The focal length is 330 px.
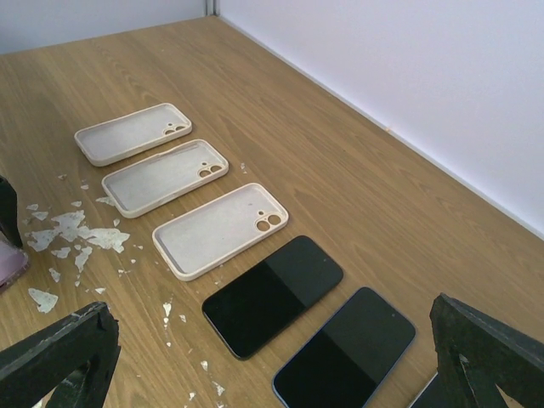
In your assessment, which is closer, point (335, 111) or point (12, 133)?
point (12, 133)

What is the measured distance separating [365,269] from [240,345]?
166 millimetres

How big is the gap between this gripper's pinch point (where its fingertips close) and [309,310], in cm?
26.1

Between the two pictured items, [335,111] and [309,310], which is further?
[335,111]

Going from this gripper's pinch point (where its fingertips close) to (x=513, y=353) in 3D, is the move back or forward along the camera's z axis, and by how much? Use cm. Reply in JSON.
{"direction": "back", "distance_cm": 3.2}

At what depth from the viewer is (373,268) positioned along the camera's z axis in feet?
1.265

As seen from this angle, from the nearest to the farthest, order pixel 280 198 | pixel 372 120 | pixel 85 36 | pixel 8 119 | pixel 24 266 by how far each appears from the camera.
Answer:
1. pixel 24 266
2. pixel 280 198
3. pixel 8 119
4. pixel 372 120
5. pixel 85 36

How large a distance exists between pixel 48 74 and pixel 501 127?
2.338ft

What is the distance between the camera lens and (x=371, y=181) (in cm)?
48.0

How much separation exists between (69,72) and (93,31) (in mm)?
190

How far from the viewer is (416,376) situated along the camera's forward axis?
0.313 metres

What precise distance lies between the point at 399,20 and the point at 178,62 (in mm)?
393

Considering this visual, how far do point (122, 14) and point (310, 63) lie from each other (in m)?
0.420

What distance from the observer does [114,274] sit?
34.1cm

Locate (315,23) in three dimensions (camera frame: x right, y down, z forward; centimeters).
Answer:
(8.0, -34.2, 62.1)

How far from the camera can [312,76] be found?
0.685 meters

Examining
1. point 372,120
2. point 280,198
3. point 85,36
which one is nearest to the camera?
point 280,198

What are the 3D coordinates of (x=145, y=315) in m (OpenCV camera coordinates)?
(-0.123, 0.106, 0.319)

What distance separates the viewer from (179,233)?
1.246 ft

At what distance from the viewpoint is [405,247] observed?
41.0cm

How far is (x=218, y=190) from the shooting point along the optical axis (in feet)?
1.419

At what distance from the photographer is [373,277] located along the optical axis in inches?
14.85

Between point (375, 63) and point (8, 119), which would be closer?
point (8, 119)

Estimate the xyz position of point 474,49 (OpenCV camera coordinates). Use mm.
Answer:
(271, -209, 442)

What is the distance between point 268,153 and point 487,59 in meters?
0.319

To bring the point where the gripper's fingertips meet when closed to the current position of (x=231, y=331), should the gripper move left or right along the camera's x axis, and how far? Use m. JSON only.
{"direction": "left", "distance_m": 0.040}

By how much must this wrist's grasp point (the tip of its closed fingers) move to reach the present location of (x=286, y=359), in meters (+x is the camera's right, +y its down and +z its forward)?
(0.012, 0.111, 0.214)
